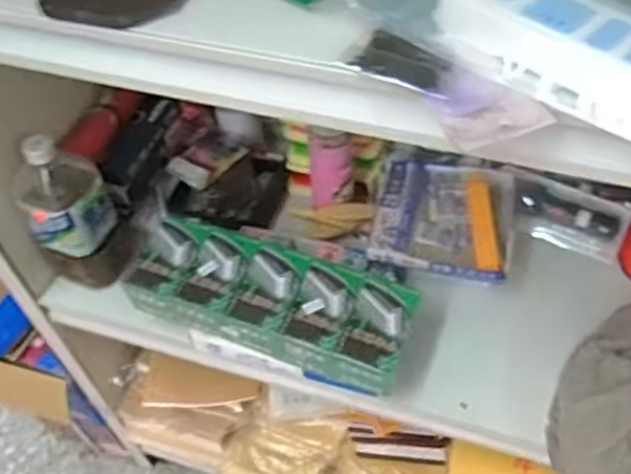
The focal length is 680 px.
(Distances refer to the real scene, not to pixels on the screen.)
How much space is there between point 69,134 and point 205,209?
19.8 centimetres

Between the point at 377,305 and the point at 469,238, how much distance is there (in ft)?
0.489

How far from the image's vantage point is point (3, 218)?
0.791m

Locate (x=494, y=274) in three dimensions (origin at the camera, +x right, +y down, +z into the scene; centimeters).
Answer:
(21.0, 4.4, 79.5)

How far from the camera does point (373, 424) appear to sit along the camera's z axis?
947 millimetres

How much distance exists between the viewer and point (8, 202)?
786 millimetres

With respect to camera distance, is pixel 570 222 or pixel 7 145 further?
pixel 570 222

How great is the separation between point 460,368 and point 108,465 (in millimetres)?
878

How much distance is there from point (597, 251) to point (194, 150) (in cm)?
55.9

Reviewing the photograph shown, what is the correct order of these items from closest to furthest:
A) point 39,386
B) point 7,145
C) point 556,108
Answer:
1. point 556,108
2. point 7,145
3. point 39,386

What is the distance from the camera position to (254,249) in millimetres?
792

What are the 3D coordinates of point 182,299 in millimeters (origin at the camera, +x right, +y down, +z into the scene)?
(-144, 67, 752)

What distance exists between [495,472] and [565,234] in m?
0.322

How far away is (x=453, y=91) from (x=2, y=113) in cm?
52.3

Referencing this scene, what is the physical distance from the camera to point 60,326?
0.969 metres

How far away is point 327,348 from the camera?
2.336 feet

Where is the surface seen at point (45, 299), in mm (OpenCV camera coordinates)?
(-349, 80, 904)

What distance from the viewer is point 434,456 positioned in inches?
38.02

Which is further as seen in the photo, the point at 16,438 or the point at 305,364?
the point at 16,438

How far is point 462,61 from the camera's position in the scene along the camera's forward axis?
0.401m

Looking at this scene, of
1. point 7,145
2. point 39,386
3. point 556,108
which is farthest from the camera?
point 39,386

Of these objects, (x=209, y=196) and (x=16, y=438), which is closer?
(x=209, y=196)

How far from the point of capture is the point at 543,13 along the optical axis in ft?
1.277
